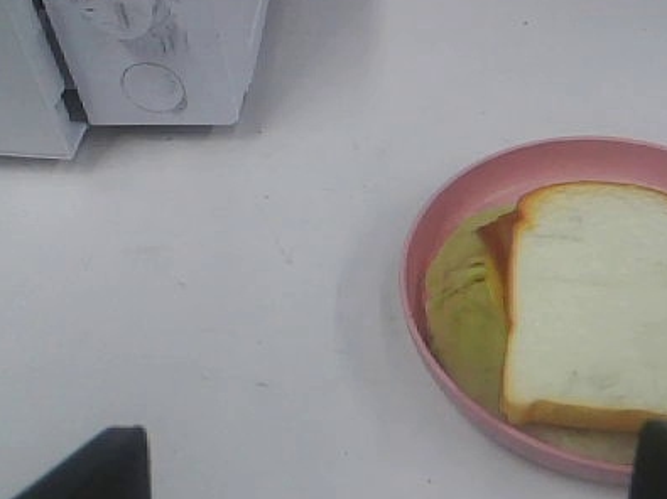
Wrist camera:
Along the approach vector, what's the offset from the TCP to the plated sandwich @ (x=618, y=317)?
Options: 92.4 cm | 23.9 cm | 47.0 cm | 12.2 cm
23.9 cm
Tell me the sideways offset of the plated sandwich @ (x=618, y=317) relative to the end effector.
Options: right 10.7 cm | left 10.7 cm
right 10.7 cm
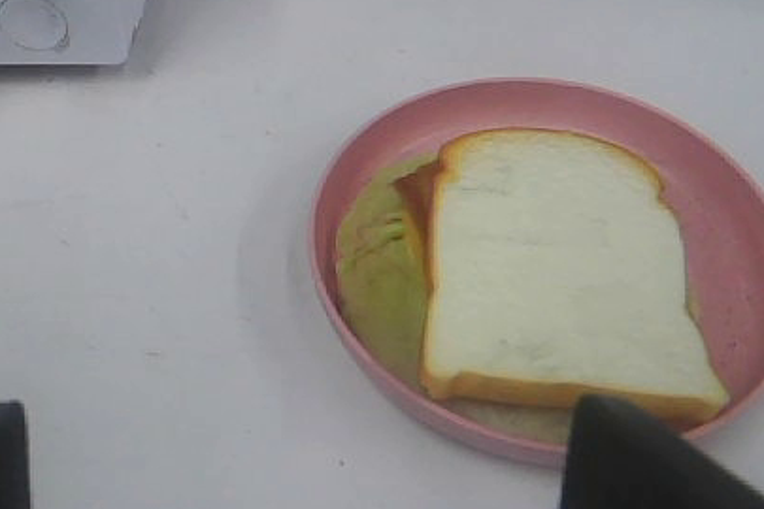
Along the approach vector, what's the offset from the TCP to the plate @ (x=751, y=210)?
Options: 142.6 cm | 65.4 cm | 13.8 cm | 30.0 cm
30.0 cm
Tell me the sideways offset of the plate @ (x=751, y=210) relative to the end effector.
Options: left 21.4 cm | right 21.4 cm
right 21.4 cm
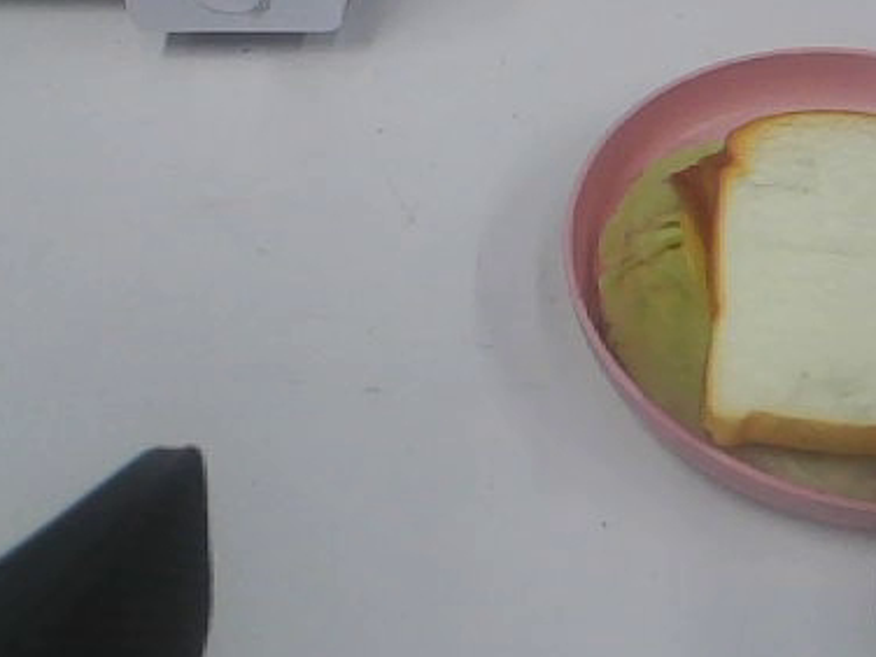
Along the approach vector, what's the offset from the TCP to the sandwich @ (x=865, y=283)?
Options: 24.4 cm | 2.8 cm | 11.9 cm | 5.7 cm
24.4 cm
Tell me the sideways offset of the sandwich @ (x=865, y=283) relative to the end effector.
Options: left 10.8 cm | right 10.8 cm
right 10.8 cm
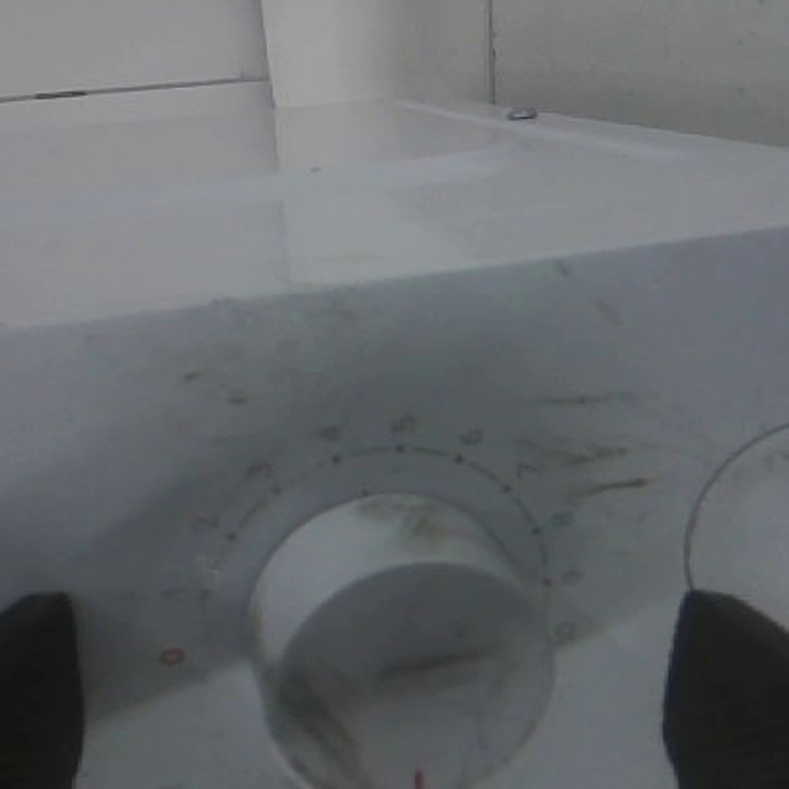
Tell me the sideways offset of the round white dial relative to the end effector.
Right 0.4 cm
